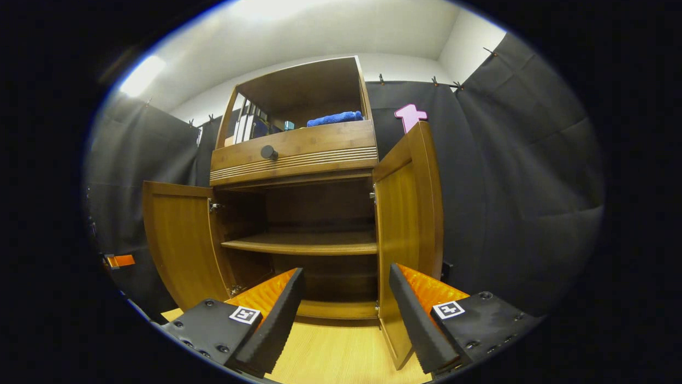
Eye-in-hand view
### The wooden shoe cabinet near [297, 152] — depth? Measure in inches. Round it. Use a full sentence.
The camera is separated from the wooden shoe cabinet near [297, 152] by 18 inches.

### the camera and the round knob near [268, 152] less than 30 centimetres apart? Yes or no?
no

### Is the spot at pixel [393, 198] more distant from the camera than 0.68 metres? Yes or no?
no

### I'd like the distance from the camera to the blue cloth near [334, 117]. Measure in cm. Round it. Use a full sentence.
Measured from the camera, the blue cloth near [334, 117] is 50 centimetres away.

